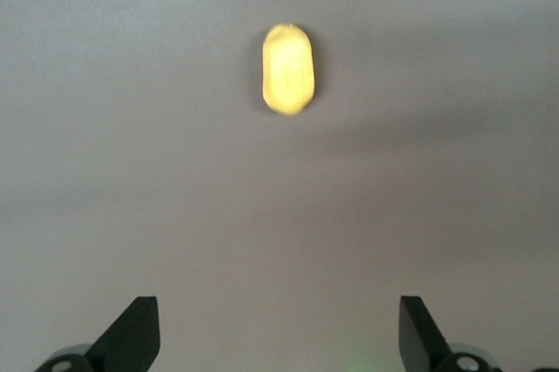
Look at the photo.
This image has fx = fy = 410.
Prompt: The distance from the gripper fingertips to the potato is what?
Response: 287 mm.

